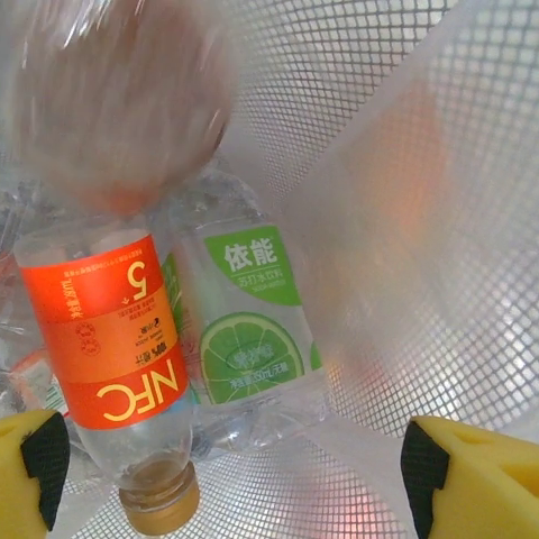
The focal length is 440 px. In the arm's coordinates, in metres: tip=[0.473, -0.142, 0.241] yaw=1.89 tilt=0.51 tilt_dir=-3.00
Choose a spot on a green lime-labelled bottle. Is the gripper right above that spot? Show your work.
Green lime-labelled bottle: pixel (245, 314)
Spot straight below the gripper: (212, 362)
Error right in the picture ≈ 0.014 m
Error up in the picture ≈ 0.021 m
Picture right, in the arm's axes = (cos(yaw), sin(yaw)) = (cos(1.89), sin(1.89)) = (-0.314, 0.949)
Picture up, in the arm's axes = (-sin(yaw), cos(yaw)) = (-0.949, -0.314)
Move = error right × picture right + error up × picture up = 0.014 × (-0.314, 0.949) + 0.021 × (-0.949, -0.314) = (-0.024, 0.007) m
Goal = tip + move = (0.473, -0.142) + (-0.024, 0.007) = (0.449, -0.135) m
Distance to move = √((-0.024)² + 0.007²) = 0.025 m
Lined up (within 0.02 m)? 0.025 ≥ 0.02, so no
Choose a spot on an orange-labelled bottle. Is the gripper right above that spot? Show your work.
Orange-labelled bottle: pixel (110, 337)
Spot straight below the gripper: (212, 362)
Error right in the picture ≈ -0.044 m
Error up in the picture ≈ 0.011 m
Picture right, in the arm's axes = (cos(yaw), sin(yaw)) = (cos(1.89), sin(1.89)) = (-0.314, 0.949)
Picture up, in the arm's axes = (-sin(yaw), cos(yaw)) = (-0.949, -0.314)
Move = error right × picture right + error up × picture up = -0.044 × (-0.314, 0.949) + 0.011 × (-0.949, -0.314) = (0.003, -0.045) m
Goal = tip + move = (0.473, -0.142) + (0.003, -0.045) = (0.476, -0.187) m
Distance to move = √(0.003² + (-0.045)²) = 0.045 m
Lined up (within 0.02 m)? 0.045 ≥ 0.02, so no
